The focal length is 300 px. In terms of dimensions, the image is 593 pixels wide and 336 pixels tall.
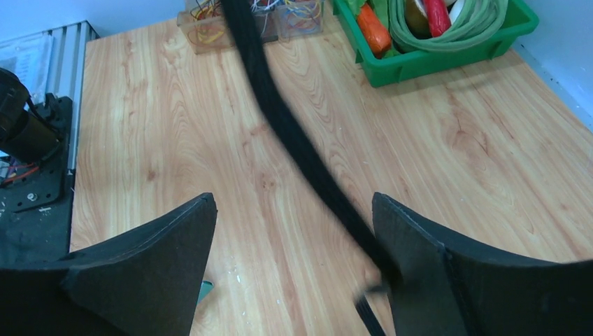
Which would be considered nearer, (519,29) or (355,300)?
(355,300)

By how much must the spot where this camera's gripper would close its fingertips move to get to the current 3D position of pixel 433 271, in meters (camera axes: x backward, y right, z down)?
(0.063, 0.046, 0.013)

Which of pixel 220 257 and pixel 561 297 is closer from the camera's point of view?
pixel 561 297

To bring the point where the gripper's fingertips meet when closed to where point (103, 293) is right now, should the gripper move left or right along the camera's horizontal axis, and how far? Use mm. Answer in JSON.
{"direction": "left", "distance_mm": 37}

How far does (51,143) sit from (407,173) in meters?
0.515

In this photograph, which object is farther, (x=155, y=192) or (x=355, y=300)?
(x=155, y=192)

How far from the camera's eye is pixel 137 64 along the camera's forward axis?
542 mm

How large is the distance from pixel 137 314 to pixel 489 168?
0.426 meters

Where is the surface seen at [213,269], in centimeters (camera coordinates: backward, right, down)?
(-36.1, -9.6, 12.4)

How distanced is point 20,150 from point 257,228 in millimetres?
351

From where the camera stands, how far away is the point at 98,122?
488 mm

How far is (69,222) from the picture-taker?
409mm

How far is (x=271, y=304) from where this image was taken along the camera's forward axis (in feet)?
1.104

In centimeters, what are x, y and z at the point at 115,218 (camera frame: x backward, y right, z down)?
(-40.5, -24.2, 7.1)

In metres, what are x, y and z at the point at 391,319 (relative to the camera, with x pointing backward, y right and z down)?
(-0.318, 0.105, 0.163)

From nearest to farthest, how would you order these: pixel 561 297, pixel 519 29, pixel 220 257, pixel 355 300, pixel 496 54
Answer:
pixel 561 297 < pixel 355 300 < pixel 220 257 < pixel 519 29 < pixel 496 54

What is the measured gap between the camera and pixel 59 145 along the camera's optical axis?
0.457 m

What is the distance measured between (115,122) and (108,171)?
0.304 ft

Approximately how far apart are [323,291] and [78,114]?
1.590 ft

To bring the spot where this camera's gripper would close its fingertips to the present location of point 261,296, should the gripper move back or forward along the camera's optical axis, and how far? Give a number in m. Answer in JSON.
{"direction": "forward", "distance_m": 0.192}

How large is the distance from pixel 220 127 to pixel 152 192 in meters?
0.134

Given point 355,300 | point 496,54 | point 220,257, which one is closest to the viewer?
point 355,300

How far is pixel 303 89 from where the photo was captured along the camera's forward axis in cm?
47.5

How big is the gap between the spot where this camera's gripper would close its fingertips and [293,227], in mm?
233

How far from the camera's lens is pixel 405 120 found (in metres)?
0.430

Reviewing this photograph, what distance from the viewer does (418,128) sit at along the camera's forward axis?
1.386 feet

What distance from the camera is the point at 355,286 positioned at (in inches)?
13.25
